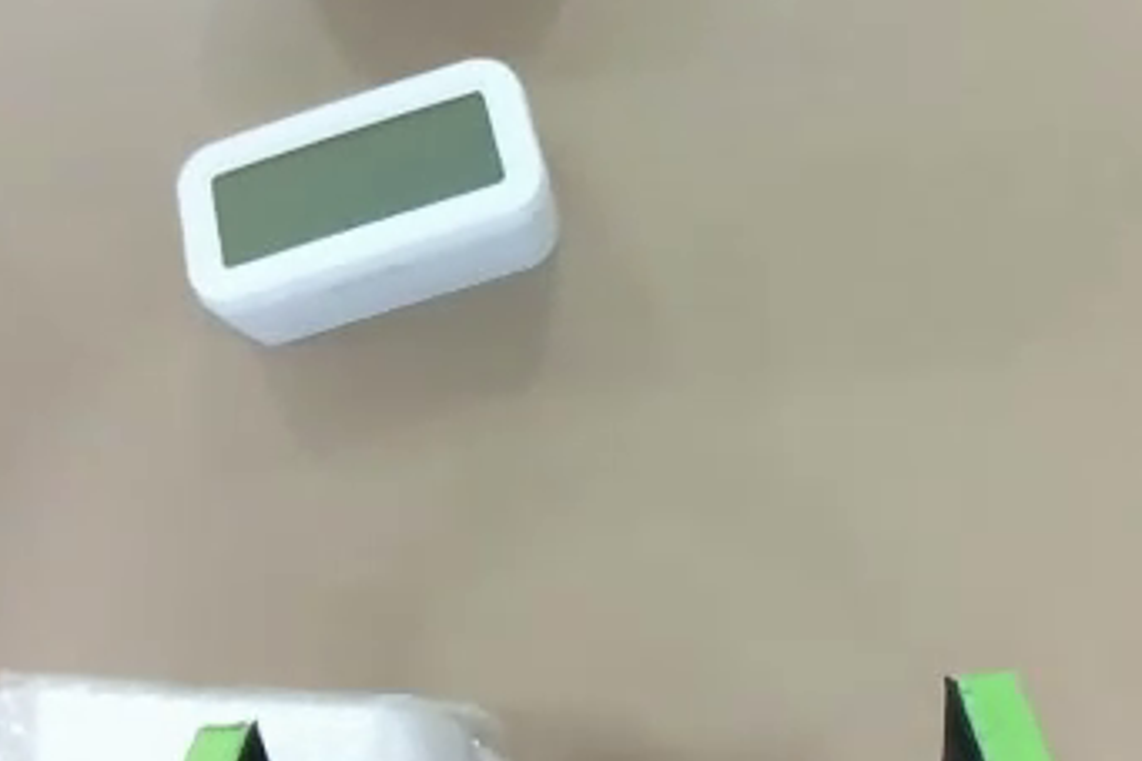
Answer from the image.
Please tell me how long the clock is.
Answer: 138 mm
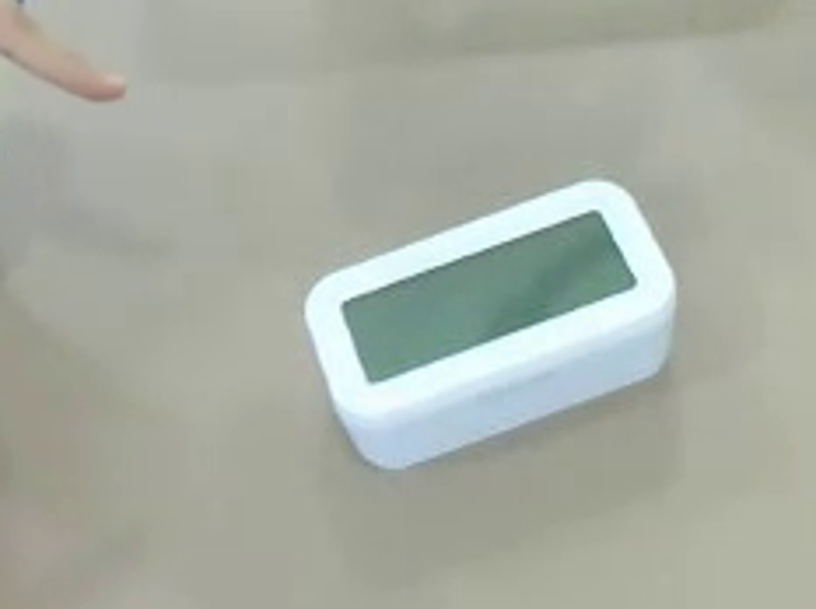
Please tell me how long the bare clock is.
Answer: 135 mm
